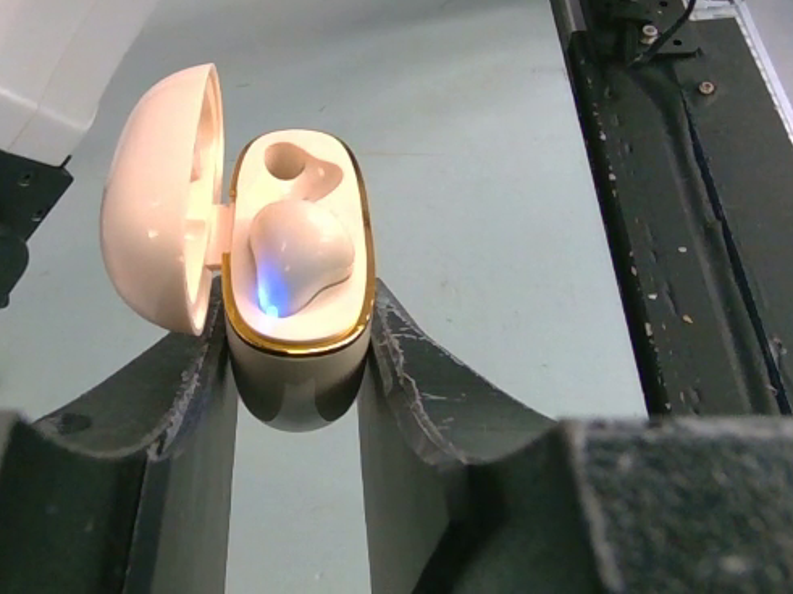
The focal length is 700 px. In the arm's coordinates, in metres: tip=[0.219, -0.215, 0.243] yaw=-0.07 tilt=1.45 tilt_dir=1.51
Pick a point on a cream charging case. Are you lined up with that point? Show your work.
Cream charging case: pixel (294, 213)
Spot straight below the gripper: (304, 296)
Error right in the picture ~ 0.004 m
Error up in the picture ~ -0.011 m (as if seen from straight overhead; perspective puts the point's pixel above the landing spot)
Picture right, in the arm's axes = (cos(yaw), sin(yaw)) = (cos(-0.07), sin(-0.07)) = (0.998, -0.070)
Picture up, in the arm's axes = (-sin(yaw), cos(yaw)) = (0.070, 0.998)
Move = error right * picture right + error up * picture up = 0.004 * (0.998, -0.070) + (-0.011) * (0.070, 0.998) = (0.003, -0.011) m
Target = tip + move = (0.219, -0.215) + (0.003, -0.011) = (0.222, -0.226) m
Distance to move = sqrt(0.003**2 + (-0.011)**2) = 0.011 m
Lined up (within 0.02 m)? 0.011 < 0.02, so yes
